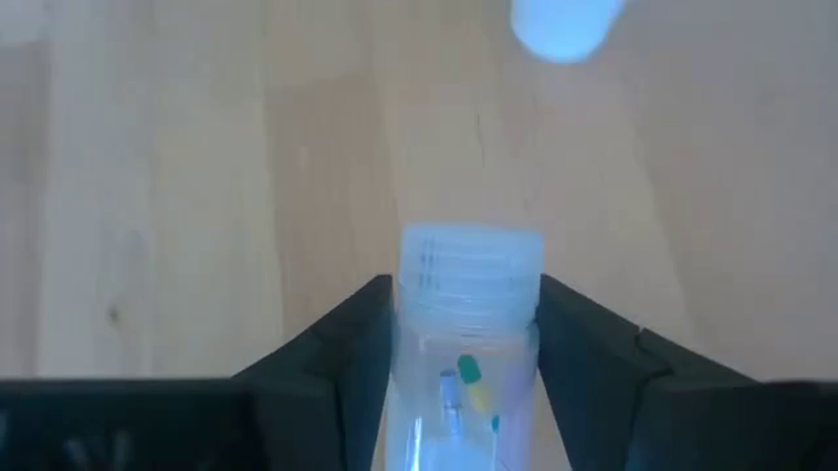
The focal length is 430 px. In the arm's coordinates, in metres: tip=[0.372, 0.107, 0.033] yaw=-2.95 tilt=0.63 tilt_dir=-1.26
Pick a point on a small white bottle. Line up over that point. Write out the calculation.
Small white bottle: pixel (461, 406)
Where the gripper would land: (459, 309)
Gap right in the picture ≈ 0.000 m
Gap up in the picture ≈ -0.022 m
Picture right, in the arm's axes = (cos(yaw), sin(yaw)) = (cos(-2.95), sin(-2.95)) = (-0.982, -0.190)
Picture up, in the arm's axes = (-sin(yaw), cos(yaw)) = (0.190, -0.982)
Move = gap right × picture right + gap up × picture up = 0.000 × (-0.982, -0.190) + (-0.022) × (0.190, -0.982) = (-0.004, 0.022) m
Target = tip + move = (0.372, 0.107) + (-0.004, 0.022) = (0.368, 0.129) m
Distance to move = √((-0.004)² + 0.022²) = 0.022 m
Already lined up (within 0.02 m)? 0.022 ≥ 0.02, so no
